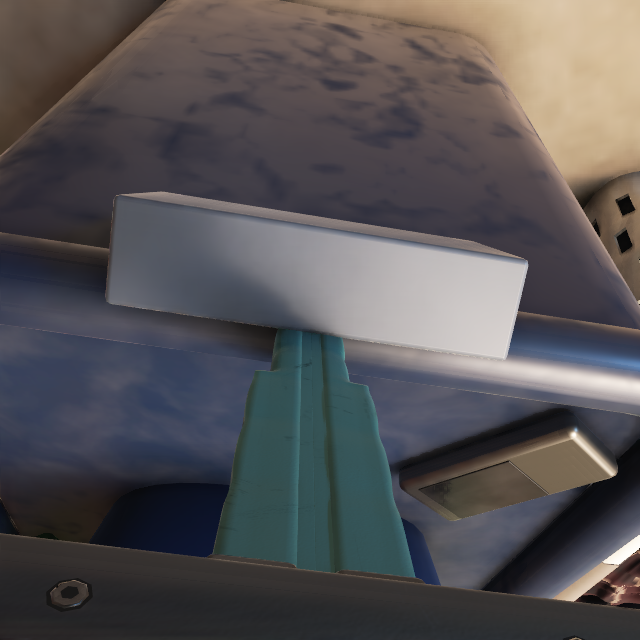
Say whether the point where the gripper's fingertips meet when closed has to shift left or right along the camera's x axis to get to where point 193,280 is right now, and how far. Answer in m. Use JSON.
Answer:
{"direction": "left", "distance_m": 0.034}

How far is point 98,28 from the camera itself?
527 millimetres

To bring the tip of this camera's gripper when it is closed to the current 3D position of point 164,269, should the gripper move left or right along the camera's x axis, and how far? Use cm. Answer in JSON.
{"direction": "left", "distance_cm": 4.3}

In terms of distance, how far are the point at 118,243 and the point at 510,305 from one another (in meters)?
0.12

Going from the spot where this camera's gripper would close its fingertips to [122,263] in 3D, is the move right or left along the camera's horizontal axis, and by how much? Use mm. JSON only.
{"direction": "left", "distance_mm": 55}

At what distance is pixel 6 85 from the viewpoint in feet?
1.88

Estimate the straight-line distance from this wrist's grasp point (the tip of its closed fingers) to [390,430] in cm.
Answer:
10.0

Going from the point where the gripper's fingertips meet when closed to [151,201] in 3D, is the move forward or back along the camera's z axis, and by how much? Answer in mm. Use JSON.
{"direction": "back", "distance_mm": 25}

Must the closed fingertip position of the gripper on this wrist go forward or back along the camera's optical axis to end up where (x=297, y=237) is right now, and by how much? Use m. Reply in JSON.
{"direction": "back", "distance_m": 0.022}

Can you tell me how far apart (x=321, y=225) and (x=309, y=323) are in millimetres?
31

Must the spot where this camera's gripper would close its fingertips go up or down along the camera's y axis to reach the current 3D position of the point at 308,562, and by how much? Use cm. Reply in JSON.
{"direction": "down", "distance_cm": 2.5}

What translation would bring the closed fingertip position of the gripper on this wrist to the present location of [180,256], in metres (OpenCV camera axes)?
(-0.038, -0.032, -0.022)

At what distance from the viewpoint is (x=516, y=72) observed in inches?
20.97

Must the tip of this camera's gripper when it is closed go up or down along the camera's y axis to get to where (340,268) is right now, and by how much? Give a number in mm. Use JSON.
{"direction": "up", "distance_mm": 29}

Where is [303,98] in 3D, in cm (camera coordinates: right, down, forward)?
(-1.0, -13.5, 36.9)

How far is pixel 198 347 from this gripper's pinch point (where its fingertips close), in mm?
40

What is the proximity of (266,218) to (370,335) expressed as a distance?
0.05 m

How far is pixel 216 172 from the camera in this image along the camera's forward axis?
0.29 meters

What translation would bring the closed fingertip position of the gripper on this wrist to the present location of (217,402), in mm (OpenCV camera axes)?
(-43, 26, 75)

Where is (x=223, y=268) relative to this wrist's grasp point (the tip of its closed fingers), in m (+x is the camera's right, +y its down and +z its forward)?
(-0.025, -0.029, -0.021)
